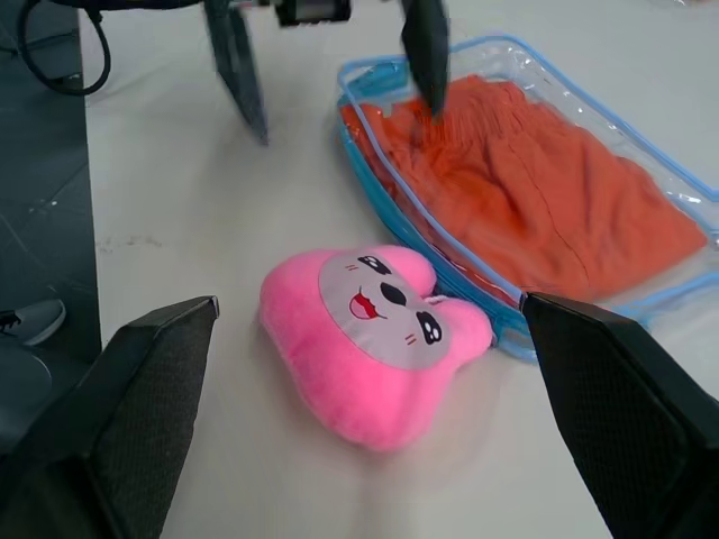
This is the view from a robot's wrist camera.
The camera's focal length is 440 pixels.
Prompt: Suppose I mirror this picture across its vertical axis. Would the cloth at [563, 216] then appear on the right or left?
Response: Left

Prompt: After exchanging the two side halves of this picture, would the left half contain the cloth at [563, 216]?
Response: Yes

